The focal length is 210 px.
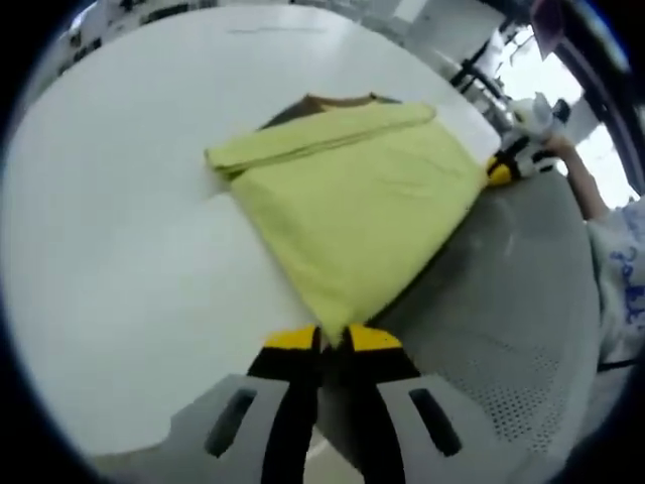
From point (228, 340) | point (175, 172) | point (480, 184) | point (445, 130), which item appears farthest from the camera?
point (445, 130)

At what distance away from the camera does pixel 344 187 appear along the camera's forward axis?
0.584 feet

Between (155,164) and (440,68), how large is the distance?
253.2cm

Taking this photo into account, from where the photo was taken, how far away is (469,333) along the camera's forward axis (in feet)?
0.559

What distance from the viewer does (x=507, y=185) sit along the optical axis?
0.871 ft

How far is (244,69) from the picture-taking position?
216 millimetres

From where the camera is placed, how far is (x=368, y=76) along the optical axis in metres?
0.312

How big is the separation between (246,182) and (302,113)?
0.357ft

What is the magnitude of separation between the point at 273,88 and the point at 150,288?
0.818 feet

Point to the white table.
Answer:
[122,252]

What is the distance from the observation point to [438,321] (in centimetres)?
16.8

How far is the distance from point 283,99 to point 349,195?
0.146 m

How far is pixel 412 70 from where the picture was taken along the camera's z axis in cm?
45.7

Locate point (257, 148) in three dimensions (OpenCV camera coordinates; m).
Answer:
(-0.059, -0.072, 0.157)

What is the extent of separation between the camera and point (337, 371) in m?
0.121

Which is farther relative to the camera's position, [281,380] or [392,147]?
[392,147]

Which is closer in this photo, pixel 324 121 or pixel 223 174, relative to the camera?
pixel 223 174

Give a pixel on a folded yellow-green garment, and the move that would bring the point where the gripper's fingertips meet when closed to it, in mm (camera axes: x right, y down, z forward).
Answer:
(353, 202), offset (22, -79, 51)

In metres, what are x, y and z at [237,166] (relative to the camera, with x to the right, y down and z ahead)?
(-0.070, -0.053, 0.146)
